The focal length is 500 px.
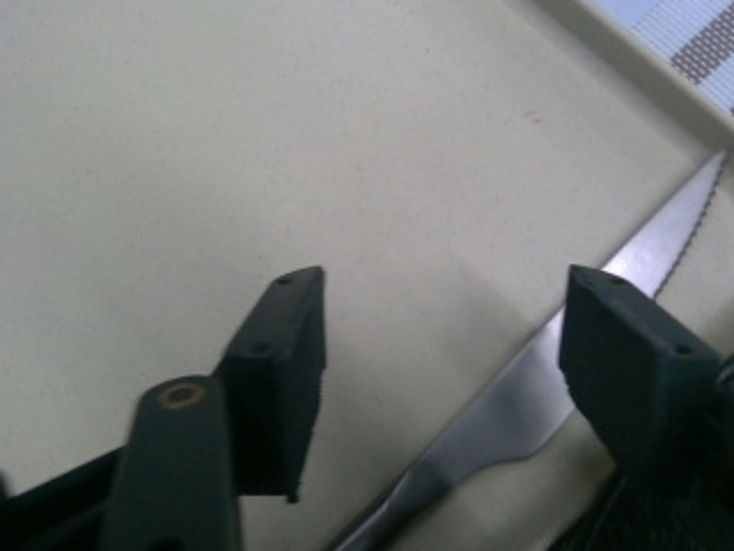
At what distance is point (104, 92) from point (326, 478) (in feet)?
0.476

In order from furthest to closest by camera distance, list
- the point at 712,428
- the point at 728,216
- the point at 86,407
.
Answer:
1. the point at 86,407
2. the point at 728,216
3. the point at 712,428

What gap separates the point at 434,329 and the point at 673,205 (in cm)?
7.5

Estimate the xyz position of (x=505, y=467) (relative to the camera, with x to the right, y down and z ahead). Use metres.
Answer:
(0.038, 0.052, 0.134)

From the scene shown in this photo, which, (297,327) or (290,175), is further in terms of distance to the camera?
(290,175)

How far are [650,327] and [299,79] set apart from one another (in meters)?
0.131

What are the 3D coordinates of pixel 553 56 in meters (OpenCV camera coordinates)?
(0.056, -0.066, 0.146)

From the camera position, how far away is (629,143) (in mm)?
138

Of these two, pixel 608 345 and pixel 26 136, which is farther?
pixel 26 136

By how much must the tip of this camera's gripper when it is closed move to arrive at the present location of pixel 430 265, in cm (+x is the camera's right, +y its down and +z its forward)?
(0.3, -0.9, 3.4)

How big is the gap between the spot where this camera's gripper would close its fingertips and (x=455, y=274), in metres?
0.034

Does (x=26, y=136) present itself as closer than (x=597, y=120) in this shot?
No

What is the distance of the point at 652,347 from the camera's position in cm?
6.8

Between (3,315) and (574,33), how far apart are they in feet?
0.651

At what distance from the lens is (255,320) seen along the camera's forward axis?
0.266 ft

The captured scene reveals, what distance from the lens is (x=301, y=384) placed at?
0.081 metres

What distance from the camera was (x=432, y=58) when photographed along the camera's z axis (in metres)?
0.154

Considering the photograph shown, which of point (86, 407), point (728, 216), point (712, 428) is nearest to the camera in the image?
point (712, 428)

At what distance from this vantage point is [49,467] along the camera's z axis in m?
0.156

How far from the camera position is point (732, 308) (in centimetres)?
12.6

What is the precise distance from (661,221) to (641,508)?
7.4 cm

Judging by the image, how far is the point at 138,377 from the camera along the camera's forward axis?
15.6 centimetres

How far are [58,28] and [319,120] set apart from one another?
0.103 meters

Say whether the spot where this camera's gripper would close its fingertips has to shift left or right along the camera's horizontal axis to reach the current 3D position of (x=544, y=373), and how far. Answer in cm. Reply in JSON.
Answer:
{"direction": "right", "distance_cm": 3.3}

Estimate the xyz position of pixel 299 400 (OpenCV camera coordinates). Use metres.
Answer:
(-0.011, 0.020, 0.080)

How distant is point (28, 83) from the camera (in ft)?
0.586

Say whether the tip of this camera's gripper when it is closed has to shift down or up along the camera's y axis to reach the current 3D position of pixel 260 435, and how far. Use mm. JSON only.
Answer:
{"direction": "down", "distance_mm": 17}
